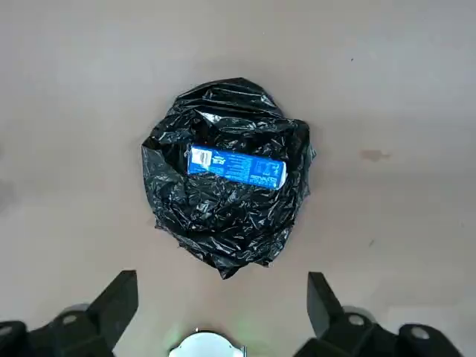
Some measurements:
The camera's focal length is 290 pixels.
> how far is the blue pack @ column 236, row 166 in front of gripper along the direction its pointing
roughly 0.386 m
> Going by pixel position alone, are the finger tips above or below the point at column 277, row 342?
above
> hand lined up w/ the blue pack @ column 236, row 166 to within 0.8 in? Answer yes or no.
no
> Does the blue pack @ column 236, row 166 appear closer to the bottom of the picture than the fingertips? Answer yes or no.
no
